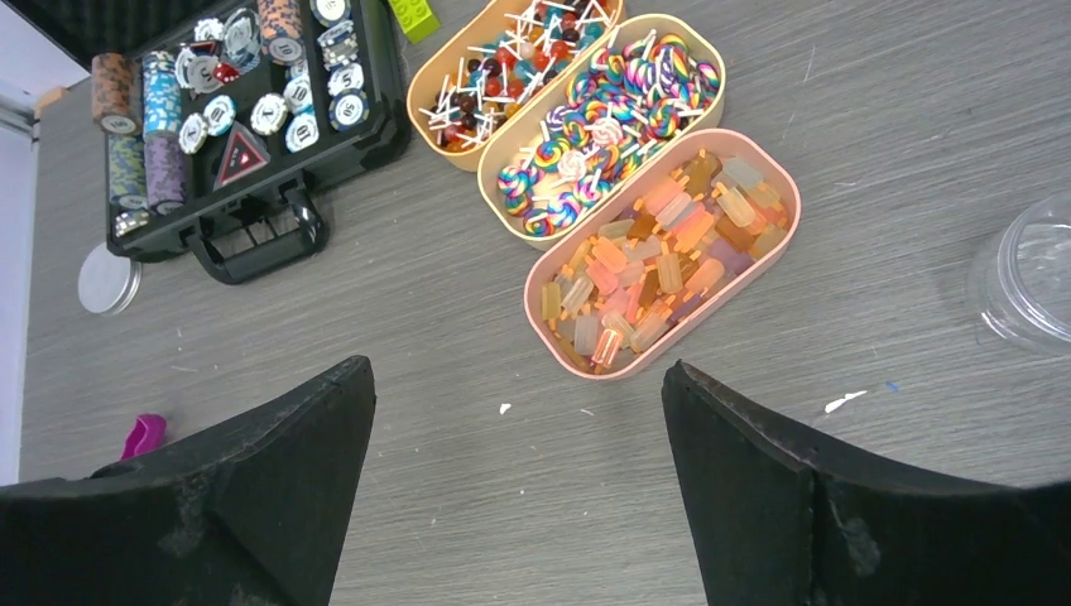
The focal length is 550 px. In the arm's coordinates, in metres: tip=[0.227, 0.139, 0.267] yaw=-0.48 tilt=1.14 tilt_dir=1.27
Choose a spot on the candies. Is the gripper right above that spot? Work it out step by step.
Candies: pixel (657, 253)
Going straight down, the gripper lands at: (657, 413)
Error right in the picture ≈ 0.010 m
Error up in the picture ≈ 0.109 m
Picture right, in the arm's axes = (cos(yaw), sin(yaw)) = (cos(-0.48), sin(-0.48)) = (0.887, -0.462)
Picture up, in the arm's axes = (-sin(yaw), cos(yaw)) = (0.462, 0.887)
Move = error right · picture right + error up · picture up = 0.010 · (0.887, -0.462) + 0.109 · (0.462, 0.887) = (0.059, 0.092) m
Target = tip + move = (0.227, 0.139) + (0.059, 0.092) = (0.286, 0.231) m
Distance to move = √(0.059² + 0.092²) = 0.109 m
Lined up (within 0.02 m)? 0.109 ≥ 0.02, so no
